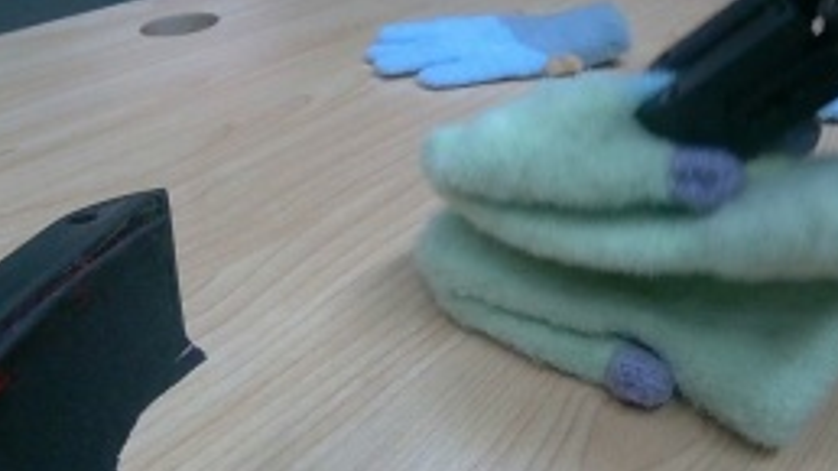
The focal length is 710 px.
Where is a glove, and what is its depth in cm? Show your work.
Position in the image: (488, 47)
Edges: (368, 59), (627, 36)
Apparent span = √((627 - 368)² + (59 - 36)²) = 260 px
Physical span ≈ 13.1 cm
Depth = focal length · physical span / apparent span = 710 · 13.1 / 260 = 35.8 cm
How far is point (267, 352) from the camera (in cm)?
19.0
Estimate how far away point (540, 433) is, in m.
0.163
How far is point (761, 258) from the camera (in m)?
0.146
